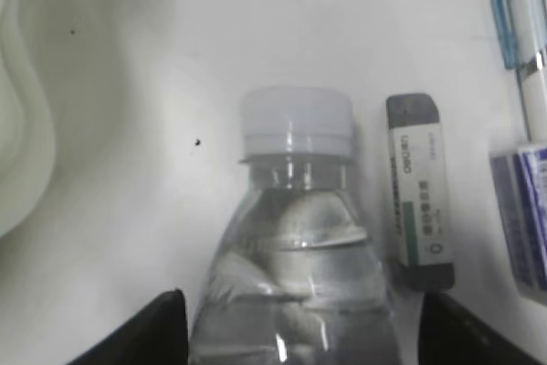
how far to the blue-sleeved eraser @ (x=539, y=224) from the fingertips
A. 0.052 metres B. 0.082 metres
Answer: B
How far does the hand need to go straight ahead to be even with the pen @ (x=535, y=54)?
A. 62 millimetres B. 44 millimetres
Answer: A
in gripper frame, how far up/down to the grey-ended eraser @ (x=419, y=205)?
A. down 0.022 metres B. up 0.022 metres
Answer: B
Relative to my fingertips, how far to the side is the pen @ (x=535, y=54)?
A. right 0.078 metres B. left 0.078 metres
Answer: A
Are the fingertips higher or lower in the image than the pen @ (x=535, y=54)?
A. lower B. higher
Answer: A
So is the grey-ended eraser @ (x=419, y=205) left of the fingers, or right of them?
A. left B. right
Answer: B
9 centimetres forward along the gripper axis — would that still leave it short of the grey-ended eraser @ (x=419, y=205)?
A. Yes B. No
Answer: B
